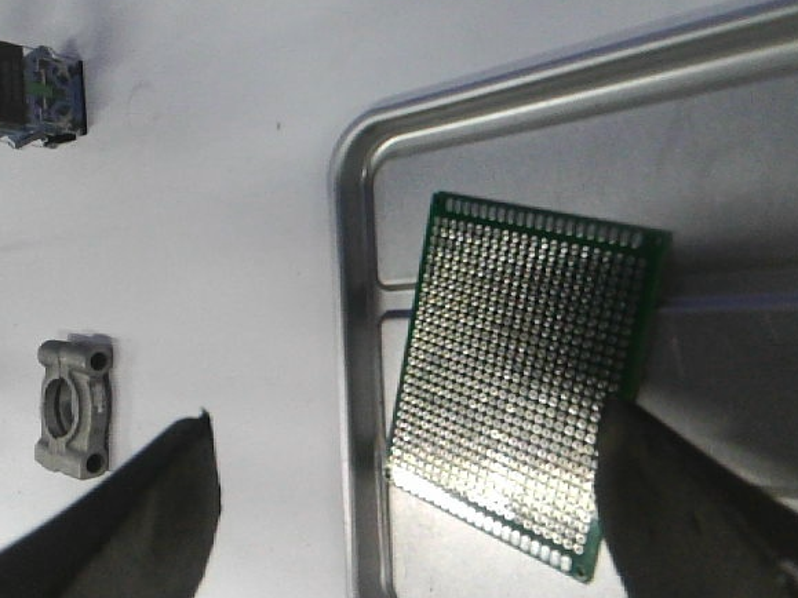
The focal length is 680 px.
Toward which side of the frame must the circuit board at (536, 301) be moved to get to the silver-grey metal tray at (695, 131)? Say left or right. -> right
Considering only the vertical axis of the image, is the silver-grey metal tray at (695, 131) down or up from the circuit board at (536, 301)? -> up
If the gripper were moved 3 centimeters forward, would its fingertips stop short of the circuit board at (536, 301)? True or false? -> true
